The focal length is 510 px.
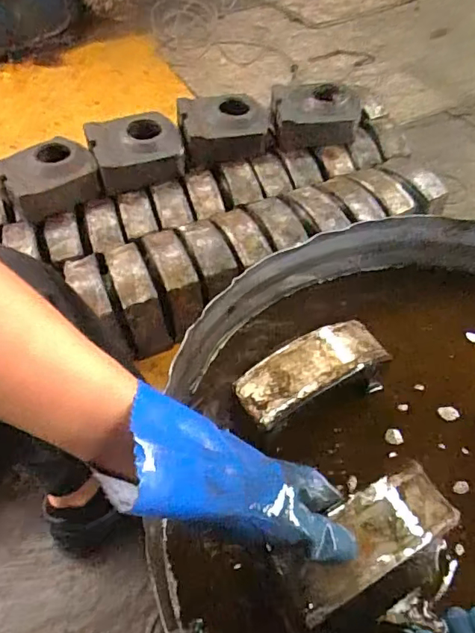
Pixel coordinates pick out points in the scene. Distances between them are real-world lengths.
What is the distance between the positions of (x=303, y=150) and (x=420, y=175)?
25.8 centimetres

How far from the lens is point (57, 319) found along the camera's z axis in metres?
0.35

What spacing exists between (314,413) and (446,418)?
141mm

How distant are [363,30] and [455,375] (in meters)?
1.81

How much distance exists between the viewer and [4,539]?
797mm

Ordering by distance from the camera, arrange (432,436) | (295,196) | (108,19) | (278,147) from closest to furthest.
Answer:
(432,436) < (295,196) < (278,147) < (108,19)

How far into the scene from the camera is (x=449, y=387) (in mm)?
562

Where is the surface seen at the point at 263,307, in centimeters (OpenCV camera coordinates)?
(3.2, -1.2, 63.8)

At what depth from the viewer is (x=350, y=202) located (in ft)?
3.37

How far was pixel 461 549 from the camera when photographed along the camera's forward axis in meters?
0.46

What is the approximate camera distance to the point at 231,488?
0.33 meters

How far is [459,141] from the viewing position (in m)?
1.47

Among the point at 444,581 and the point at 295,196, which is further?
the point at 295,196

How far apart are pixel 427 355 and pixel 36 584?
65.0 centimetres

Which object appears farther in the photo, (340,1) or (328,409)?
(340,1)

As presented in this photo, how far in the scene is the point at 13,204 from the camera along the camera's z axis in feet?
3.40

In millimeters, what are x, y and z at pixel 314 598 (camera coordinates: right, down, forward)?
(57, 207, 371)

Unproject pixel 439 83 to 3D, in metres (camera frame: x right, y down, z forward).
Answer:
(0.663, -0.766, 1.658)

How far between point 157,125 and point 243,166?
0.672 feet

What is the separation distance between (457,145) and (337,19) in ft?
3.02

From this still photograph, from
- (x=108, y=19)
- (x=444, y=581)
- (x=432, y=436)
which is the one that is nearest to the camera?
(x=444, y=581)

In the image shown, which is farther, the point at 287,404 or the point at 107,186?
the point at 107,186

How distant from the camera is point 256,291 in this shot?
2.019 feet
